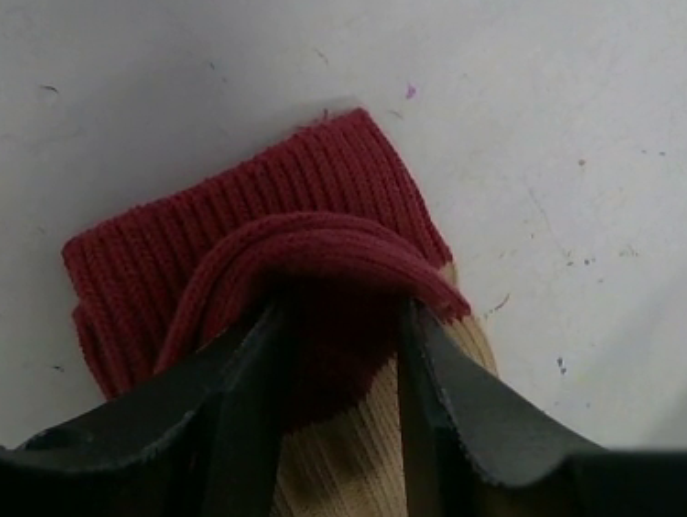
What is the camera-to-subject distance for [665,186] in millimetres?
236

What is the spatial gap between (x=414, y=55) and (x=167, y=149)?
0.214ft

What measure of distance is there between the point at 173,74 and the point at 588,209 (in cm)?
13.4

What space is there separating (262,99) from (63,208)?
4.7 centimetres

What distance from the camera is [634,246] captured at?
233 mm

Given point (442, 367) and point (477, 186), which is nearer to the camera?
point (442, 367)

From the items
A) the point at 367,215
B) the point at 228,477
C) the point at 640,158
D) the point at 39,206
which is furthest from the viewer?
the point at 640,158

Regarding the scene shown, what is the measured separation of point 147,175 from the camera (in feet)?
0.475

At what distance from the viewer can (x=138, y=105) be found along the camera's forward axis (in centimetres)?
14.1

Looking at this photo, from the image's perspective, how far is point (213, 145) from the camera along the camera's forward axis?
0.495ft

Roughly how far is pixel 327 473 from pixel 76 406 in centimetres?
5.4

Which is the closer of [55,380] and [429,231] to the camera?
[55,380]

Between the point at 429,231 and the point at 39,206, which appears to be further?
the point at 429,231

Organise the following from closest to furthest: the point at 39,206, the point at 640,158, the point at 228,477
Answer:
the point at 228,477 → the point at 39,206 → the point at 640,158

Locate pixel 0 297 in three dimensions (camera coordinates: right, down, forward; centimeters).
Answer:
(-6.4, 0.7, 13.6)

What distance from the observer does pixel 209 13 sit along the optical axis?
145 mm

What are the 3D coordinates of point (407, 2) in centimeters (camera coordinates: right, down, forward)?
(1.5, -6.1, 16.9)

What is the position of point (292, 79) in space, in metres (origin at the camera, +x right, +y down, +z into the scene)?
(-0.011, -0.039, 0.157)

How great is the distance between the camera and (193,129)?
148 millimetres

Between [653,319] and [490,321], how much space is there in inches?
3.09

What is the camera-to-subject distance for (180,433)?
0.076 meters

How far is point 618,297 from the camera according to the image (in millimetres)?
233

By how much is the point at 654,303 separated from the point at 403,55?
135 millimetres
